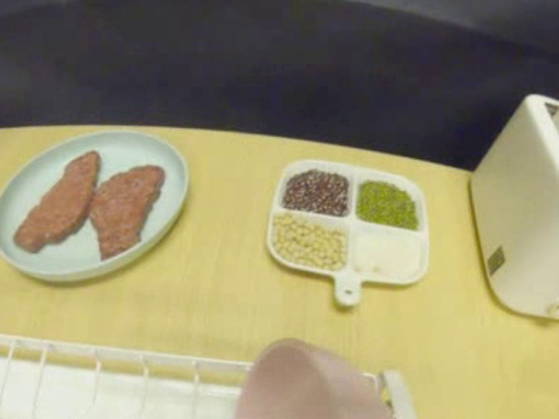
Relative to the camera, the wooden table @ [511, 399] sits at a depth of 13.9 in.
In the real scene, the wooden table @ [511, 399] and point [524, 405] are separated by 0.6 in, point to point.
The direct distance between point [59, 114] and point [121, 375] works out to 18.5 in.
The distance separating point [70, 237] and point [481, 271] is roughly 17.6 in.
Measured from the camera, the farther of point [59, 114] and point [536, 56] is point [59, 114].
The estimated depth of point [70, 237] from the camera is 17.6 in.
